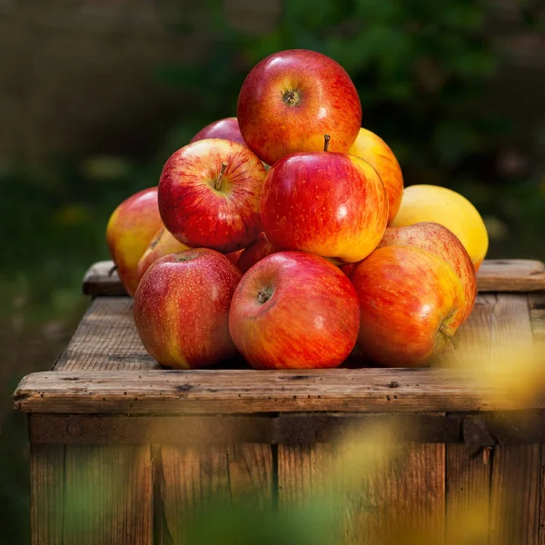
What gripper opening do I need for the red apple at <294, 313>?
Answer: Just about 2.9 inches.
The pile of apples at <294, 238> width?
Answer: I'd say 9.0 inches.
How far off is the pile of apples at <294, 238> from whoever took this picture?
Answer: 33.7 inches, roughly.
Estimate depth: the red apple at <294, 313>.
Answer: Estimated at 32.2 inches.
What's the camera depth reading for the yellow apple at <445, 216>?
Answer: Around 39.0 inches.
